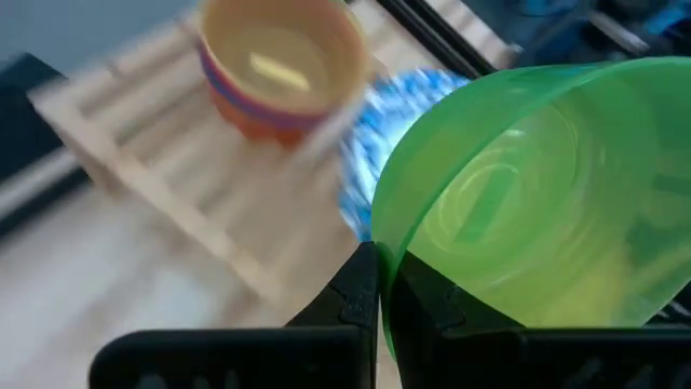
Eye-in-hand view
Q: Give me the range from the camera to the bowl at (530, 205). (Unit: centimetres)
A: 15.4 cm.
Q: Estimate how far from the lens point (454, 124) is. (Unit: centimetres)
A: 10.0 cm.
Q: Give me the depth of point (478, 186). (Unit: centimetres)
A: 14.6 cm.
